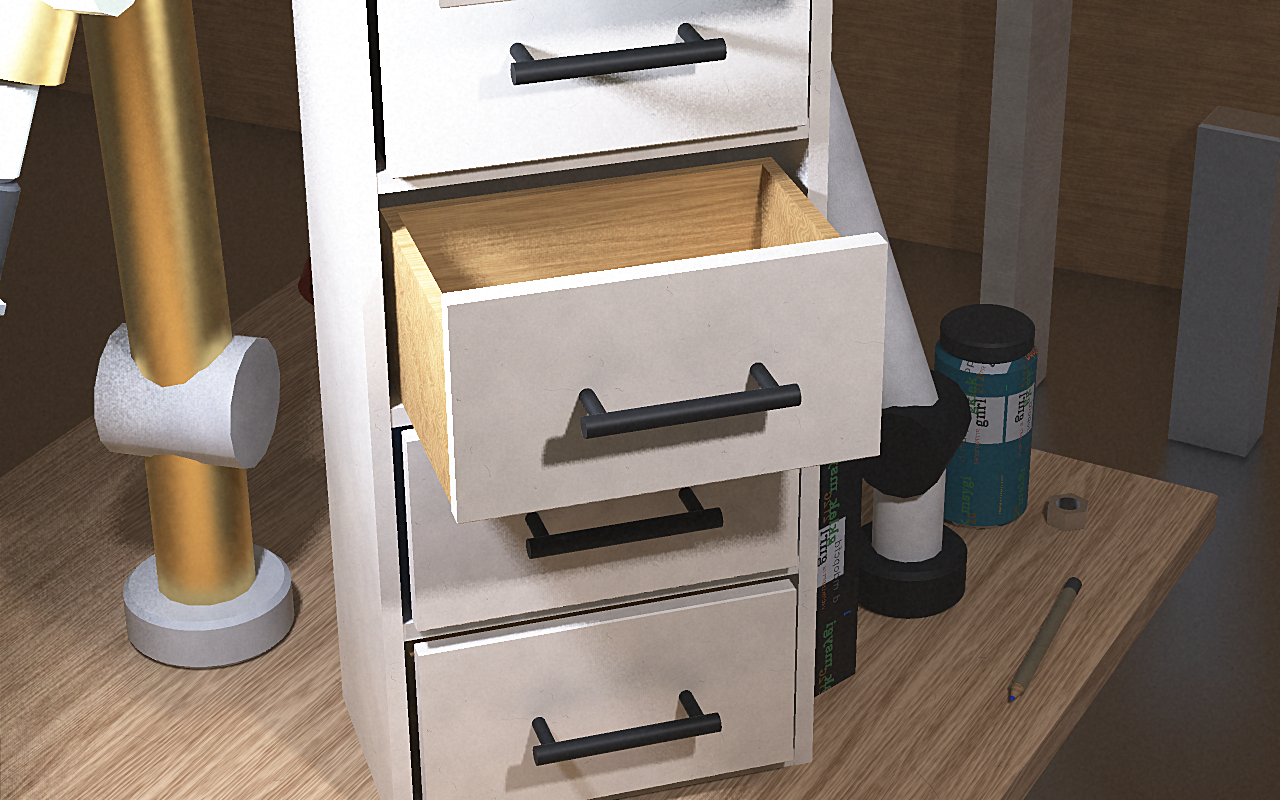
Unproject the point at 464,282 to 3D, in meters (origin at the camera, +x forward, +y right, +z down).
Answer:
(1.438, -0.092, -0.062)

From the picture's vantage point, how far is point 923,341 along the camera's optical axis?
4120 millimetres

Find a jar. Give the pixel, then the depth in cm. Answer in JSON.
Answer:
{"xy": [998, 412], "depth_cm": 180.2}

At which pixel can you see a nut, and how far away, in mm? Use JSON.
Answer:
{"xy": [1067, 512], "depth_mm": 1844}

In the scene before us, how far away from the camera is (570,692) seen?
1.531 metres

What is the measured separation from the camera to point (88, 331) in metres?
4.172

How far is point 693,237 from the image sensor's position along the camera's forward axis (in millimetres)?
1466

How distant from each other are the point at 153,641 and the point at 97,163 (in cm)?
314.3

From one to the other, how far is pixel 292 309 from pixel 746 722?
0.714m

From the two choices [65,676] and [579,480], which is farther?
[65,676]

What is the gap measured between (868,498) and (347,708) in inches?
16.49

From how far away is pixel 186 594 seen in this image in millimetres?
1709

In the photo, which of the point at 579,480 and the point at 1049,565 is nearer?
the point at 579,480

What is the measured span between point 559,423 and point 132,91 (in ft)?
1.239

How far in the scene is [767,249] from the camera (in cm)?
131.3

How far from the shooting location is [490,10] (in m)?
1.328

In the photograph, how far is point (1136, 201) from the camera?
13.890ft

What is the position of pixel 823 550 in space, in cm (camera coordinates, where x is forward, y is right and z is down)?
(163.1, 10.9, 9.0)

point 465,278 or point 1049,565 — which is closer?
point 465,278
